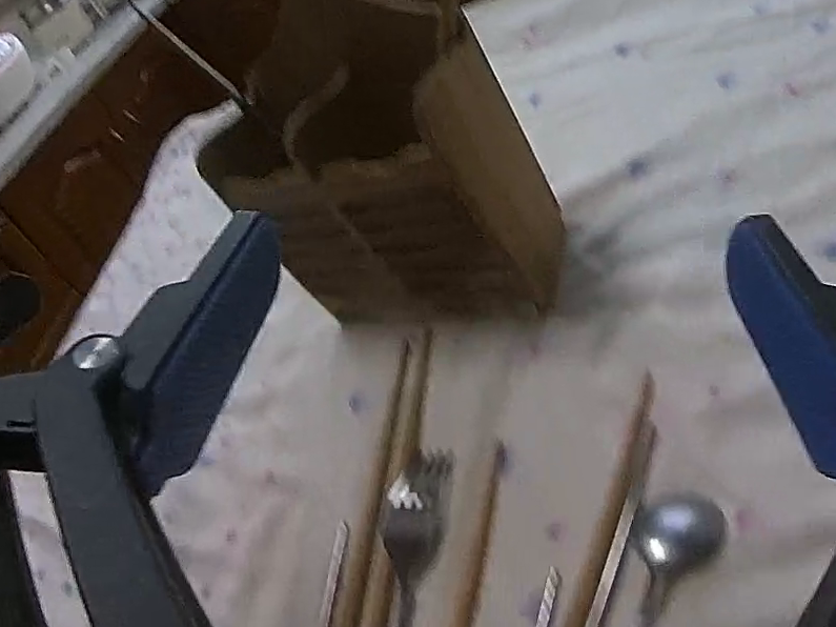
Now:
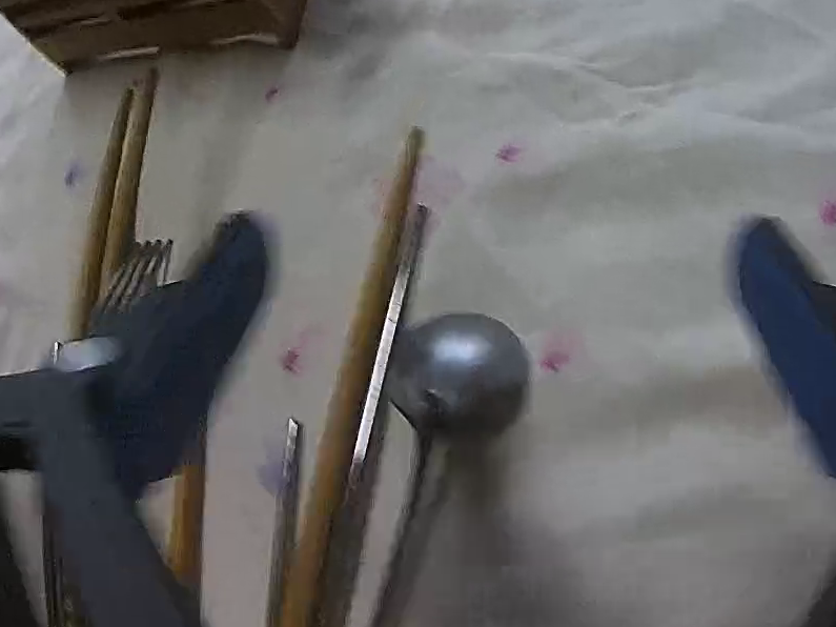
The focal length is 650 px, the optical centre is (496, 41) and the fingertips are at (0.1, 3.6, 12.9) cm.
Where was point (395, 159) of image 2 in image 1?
[632, 399]
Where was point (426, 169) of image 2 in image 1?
[655, 406]
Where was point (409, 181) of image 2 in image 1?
[643, 414]
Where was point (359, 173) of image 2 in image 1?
[605, 409]
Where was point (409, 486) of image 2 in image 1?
[638, 606]
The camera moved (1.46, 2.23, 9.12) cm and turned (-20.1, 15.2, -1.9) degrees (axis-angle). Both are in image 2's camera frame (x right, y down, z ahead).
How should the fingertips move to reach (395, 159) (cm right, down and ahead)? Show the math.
Match in image 1: (632, 399)
Lens distortion: too large to triangulate
Depth: about 19.5 cm
Right of the camera = (x - centre x) * depth / focal length = (395 - 496) * 19.5 / 650 = -3.0 cm
Down from the camera = (y - centre y) * depth / focal length = (159 - 41) * 19.5 / 650 = 3.5 cm
Offset = (right, down, depth) - fingertips = (-3.0, 3.5, 19.5) - (0.1, 3.6, 12.9) = (-3.1, -0.1, 6.6) cm
Would closing now pinch that exact spot? no
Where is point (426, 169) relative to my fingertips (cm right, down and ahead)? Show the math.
Match in image 1: (655, 406)
Lens distortion: too large to triangulate
Depth: about 19.0 cm
Right of the camera = (x - centre x) * depth / focal length = (426 - 496) * 19.0 / 650 = -2.0 cm
Down from the camera = (y - centre y) * depth / focal length = (169 - 41) * 19.0 / 650 = 3.7 cm
Offset = (right, down, depth) - fingertips = (-2.0, 3.7, 19.0) - (0.1, 3.6, 12.9) = (-2.1, 0.1, 6.1) cm
Would closing now pinch that exact spot? no
